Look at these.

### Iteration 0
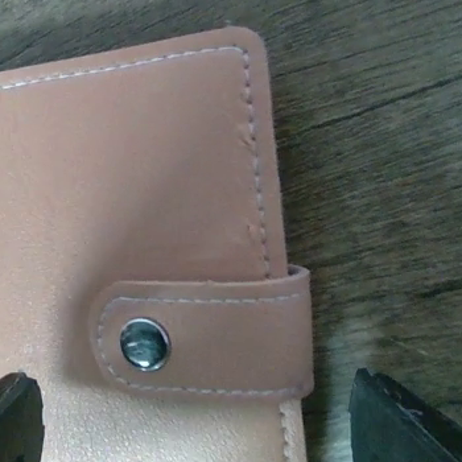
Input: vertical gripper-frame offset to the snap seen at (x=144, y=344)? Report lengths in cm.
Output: Up by 1.1 centimetres
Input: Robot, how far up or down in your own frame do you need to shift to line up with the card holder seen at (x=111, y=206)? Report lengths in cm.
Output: Up by 3.4 centimetres

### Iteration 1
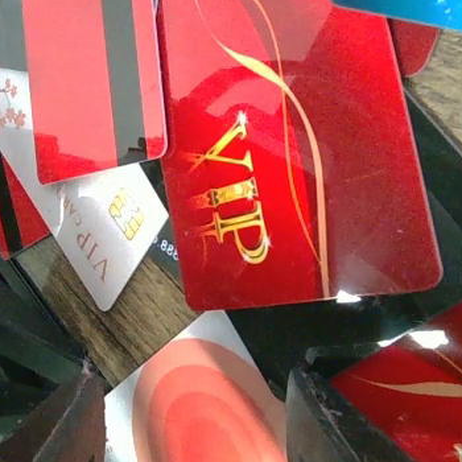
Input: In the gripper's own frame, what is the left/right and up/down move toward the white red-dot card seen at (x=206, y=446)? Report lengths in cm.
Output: Right by 0.3 centimetres; down by 2.4 centimetres
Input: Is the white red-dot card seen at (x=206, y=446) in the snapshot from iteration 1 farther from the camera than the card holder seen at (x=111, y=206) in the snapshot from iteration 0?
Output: Yes
